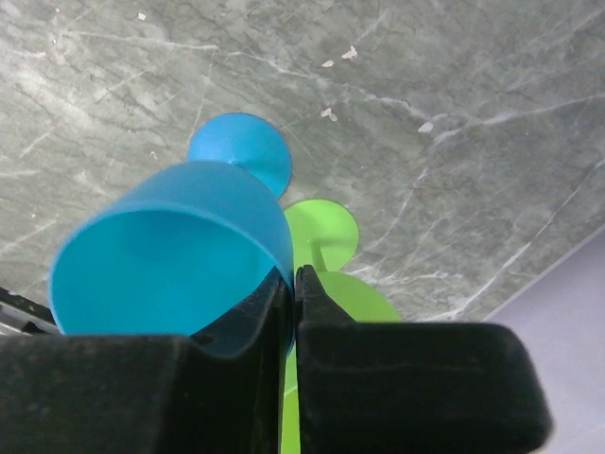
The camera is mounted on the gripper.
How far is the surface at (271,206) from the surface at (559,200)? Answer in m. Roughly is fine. 0.28 metres.
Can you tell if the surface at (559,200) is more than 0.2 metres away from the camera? Yes.
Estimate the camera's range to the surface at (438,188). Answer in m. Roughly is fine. 0.30 metres.
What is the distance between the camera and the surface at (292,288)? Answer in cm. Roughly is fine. 12 centimetres.
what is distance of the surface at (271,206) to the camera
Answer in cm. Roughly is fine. 14 centimetres.
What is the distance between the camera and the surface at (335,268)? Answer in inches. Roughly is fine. 13 inches.
